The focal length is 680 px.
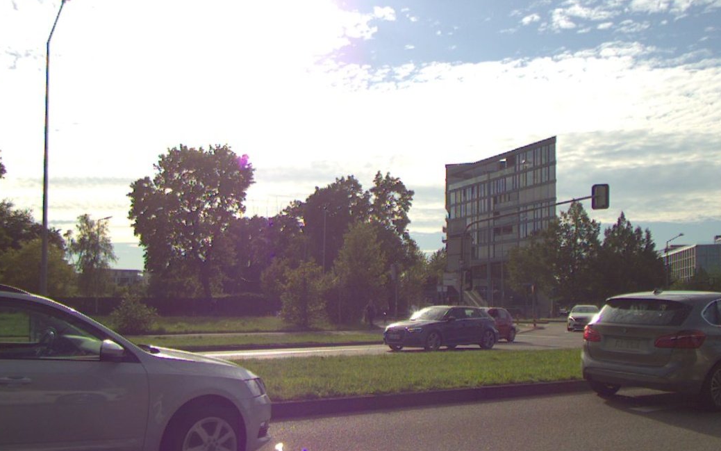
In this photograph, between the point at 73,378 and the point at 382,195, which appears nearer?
the point at 73,378

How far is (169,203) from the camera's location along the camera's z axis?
76.8 m

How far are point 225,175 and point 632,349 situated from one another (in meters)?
72.3

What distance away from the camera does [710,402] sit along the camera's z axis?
32.4ft

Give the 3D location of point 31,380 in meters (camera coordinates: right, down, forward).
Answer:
(-2.16, 0.97, 4.22)

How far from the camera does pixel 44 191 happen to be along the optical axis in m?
20.9

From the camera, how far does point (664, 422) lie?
8.62 m

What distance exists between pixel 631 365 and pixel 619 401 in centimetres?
57

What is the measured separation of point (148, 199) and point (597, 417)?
74953 mm

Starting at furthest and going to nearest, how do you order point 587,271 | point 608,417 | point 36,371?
point 587,271
point 608,417
point 36,371

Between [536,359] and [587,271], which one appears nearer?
[536,359]

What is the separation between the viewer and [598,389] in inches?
413

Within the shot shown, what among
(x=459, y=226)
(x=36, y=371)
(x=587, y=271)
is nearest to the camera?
(x=36, y=371)

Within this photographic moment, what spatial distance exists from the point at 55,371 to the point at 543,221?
8246cm

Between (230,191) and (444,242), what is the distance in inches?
1868

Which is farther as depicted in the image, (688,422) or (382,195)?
(382,195)

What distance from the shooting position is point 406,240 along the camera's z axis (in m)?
74.3

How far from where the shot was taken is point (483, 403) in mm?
9026

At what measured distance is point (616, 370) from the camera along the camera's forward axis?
9520mm

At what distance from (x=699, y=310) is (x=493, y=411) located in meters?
3.01

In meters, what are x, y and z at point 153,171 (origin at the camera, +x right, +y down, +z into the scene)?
(-24.11, -6.07, 77.88)

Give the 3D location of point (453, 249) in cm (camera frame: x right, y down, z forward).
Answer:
(457, 119, 3508)

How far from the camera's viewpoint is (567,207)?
83.6 m
